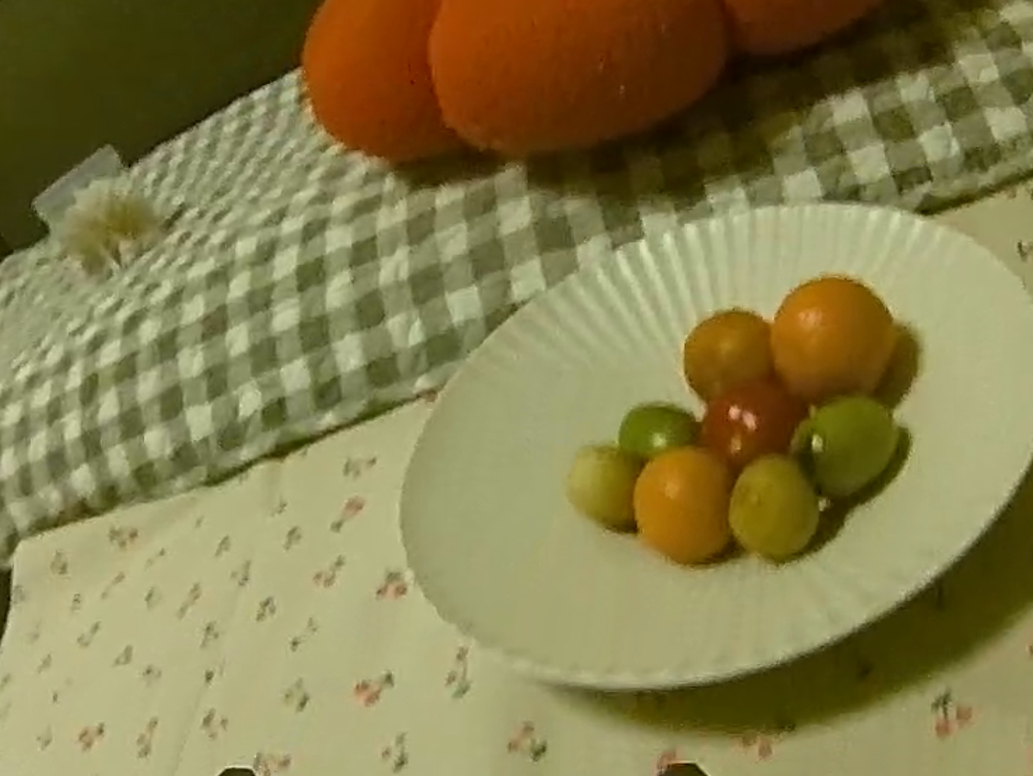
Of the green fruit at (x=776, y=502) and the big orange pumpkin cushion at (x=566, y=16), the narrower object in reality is the green fruit.
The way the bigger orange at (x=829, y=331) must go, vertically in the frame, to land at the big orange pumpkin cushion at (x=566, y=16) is up.
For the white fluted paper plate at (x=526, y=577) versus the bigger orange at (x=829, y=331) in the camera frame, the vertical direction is down.
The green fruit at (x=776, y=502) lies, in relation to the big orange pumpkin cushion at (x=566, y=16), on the right side of it in the image.
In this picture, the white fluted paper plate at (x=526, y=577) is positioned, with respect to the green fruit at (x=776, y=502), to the left.
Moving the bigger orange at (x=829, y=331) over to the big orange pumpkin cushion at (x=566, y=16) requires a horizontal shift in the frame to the left.
